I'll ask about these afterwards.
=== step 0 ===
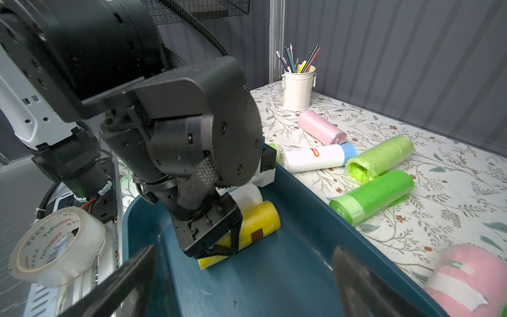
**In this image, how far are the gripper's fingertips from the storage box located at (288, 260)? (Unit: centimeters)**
about 19.6 centimetres

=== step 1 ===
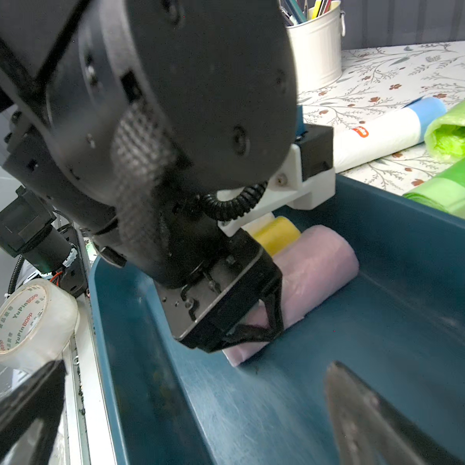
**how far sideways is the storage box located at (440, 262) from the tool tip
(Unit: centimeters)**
16.7 centimetres to the right

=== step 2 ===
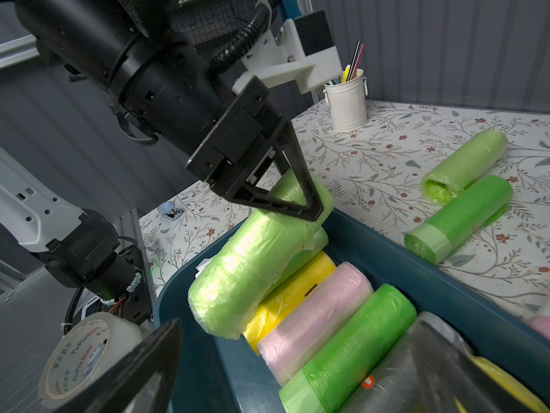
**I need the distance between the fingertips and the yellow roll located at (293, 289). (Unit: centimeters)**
about 17.9 centimetres

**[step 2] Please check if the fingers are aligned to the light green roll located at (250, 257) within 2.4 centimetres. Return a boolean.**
false

